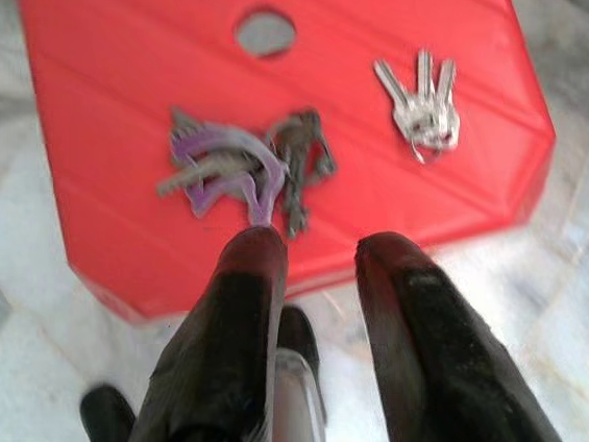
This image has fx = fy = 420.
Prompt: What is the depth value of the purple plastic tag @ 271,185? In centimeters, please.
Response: It's about 20.7 centimeters away.

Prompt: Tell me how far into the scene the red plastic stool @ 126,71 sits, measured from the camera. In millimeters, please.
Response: 238 millimeters or so.

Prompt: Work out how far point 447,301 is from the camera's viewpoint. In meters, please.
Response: The depth is 0.066 meters.

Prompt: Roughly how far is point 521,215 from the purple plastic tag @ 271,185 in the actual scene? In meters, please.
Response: roughly 0.133 meters

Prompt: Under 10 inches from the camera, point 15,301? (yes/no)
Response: No

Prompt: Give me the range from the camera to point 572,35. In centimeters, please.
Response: Point 572,35 sits about 67.5 centimeters away.

